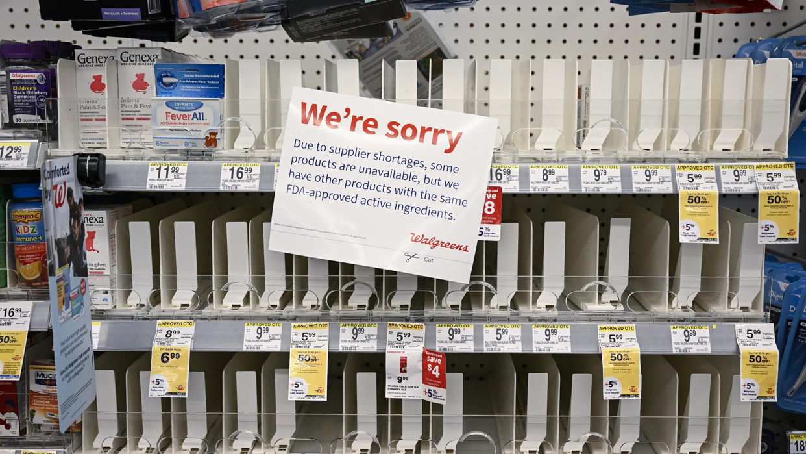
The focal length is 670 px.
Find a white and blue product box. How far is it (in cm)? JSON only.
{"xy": [187, 106], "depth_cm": 88.3}
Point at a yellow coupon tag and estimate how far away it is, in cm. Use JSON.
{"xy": [308, 362], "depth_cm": 89.4}
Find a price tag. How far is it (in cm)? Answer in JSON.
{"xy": [778, 202], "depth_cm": 85.4}
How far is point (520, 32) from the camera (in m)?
1.160
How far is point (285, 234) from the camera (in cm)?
88.0
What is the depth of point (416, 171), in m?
0.871
